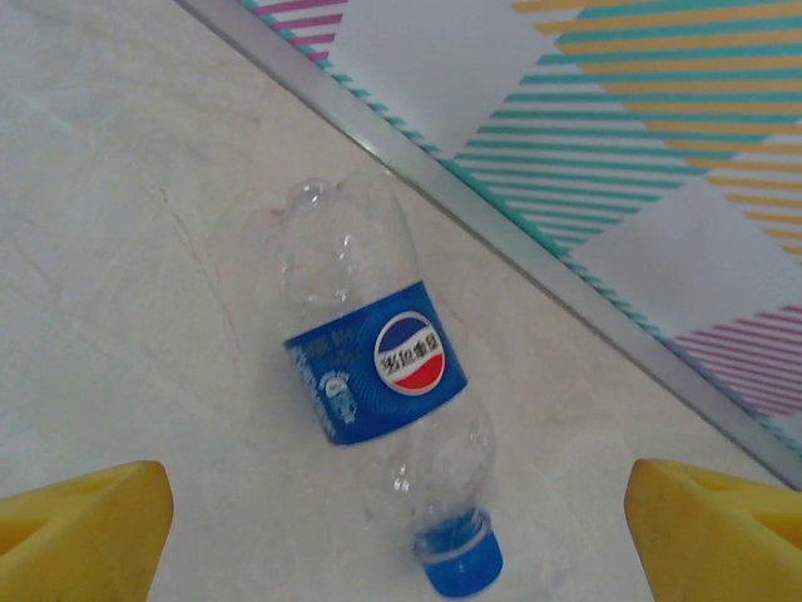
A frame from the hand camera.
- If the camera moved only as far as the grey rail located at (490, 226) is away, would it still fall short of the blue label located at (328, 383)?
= no
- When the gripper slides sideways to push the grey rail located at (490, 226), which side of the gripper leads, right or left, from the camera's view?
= right
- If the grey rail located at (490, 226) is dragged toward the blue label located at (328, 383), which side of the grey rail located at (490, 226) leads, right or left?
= left
